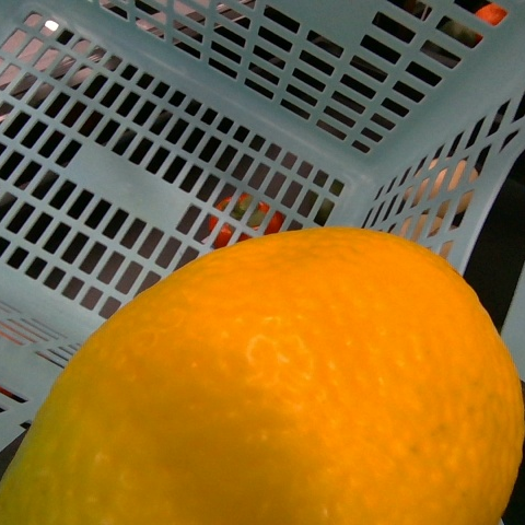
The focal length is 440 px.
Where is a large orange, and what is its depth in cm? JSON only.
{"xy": [319, 376], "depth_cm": 5.5}
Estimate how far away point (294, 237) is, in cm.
7.3
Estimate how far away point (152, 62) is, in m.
0.333
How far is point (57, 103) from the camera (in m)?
0.327
